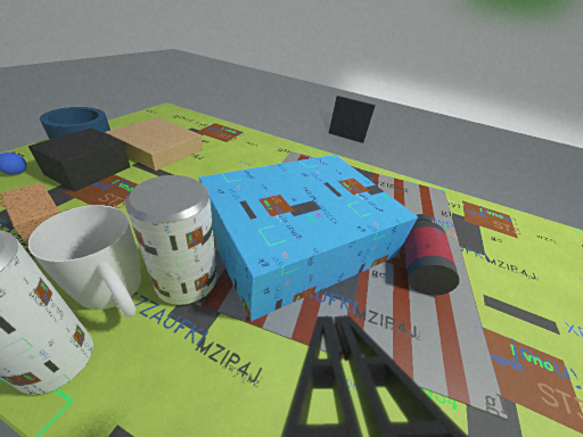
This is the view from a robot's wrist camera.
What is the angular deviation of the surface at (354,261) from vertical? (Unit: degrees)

0

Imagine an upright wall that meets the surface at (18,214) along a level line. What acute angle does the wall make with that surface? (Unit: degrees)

90

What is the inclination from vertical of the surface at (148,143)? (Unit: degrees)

90

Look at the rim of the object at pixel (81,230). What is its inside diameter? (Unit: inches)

2.8

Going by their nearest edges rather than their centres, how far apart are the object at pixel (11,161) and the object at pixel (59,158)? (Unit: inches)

0.8

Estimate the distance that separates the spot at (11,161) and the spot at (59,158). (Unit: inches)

3.6

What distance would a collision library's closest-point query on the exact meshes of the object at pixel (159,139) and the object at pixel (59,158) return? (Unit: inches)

0.7

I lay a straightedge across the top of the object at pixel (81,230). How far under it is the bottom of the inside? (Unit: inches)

3.1

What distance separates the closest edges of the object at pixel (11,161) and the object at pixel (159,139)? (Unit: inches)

4.8

